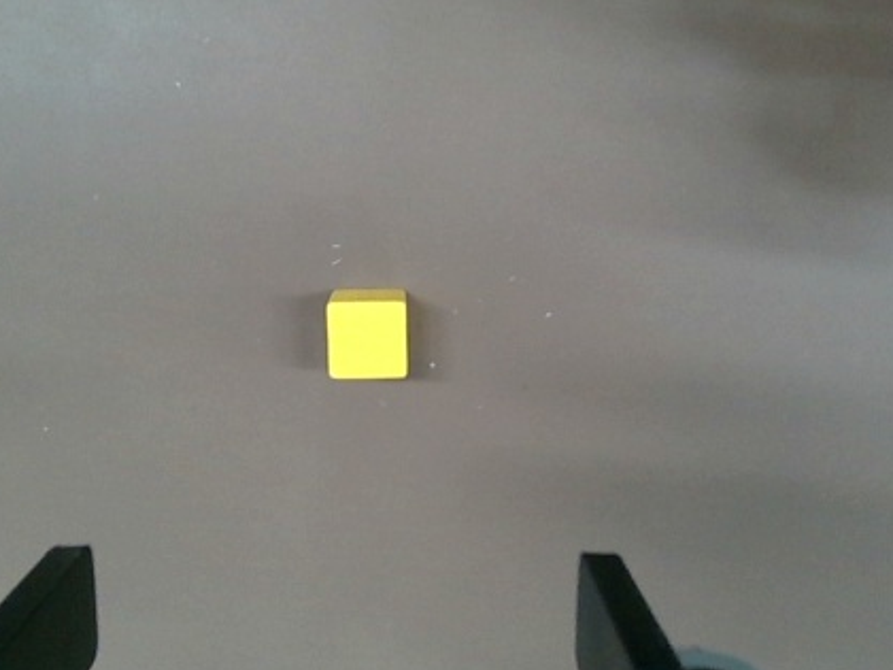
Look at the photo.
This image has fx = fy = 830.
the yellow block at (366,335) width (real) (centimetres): 5.2
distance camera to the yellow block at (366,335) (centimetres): 52.1
